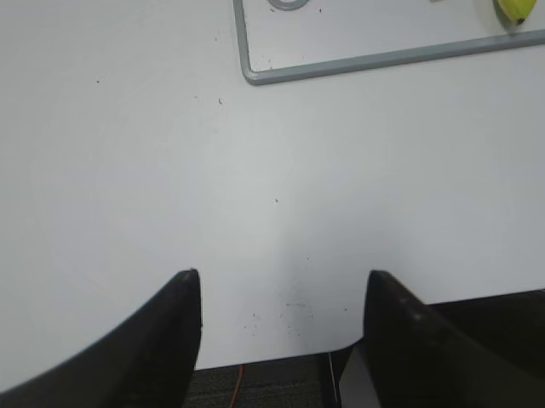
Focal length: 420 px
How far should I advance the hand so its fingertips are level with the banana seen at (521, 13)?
9.2 inches
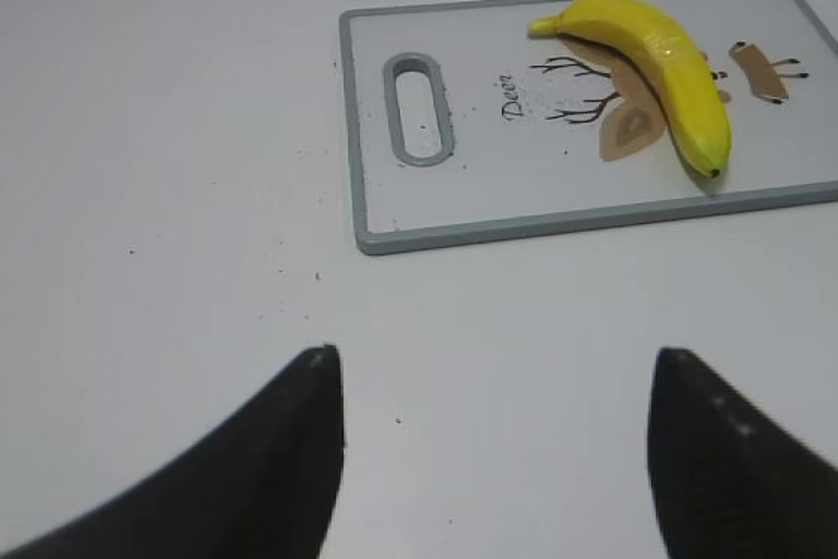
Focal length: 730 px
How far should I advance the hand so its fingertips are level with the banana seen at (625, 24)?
16.5 inches
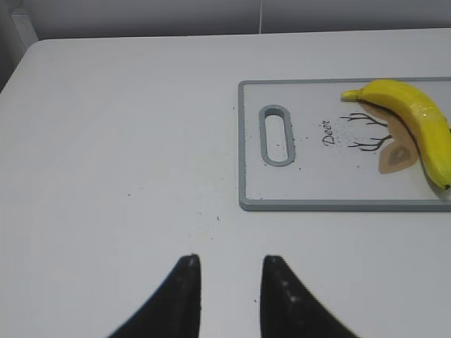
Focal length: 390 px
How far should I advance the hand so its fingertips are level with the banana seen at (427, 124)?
13.6 inches
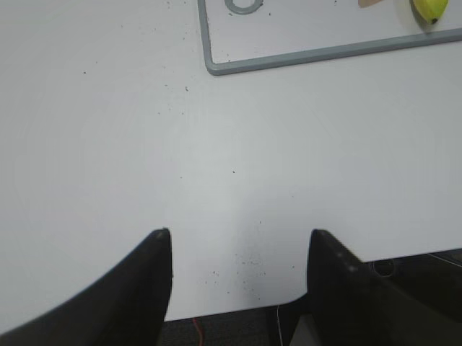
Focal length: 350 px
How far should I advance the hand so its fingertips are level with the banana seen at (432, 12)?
9.7 inches
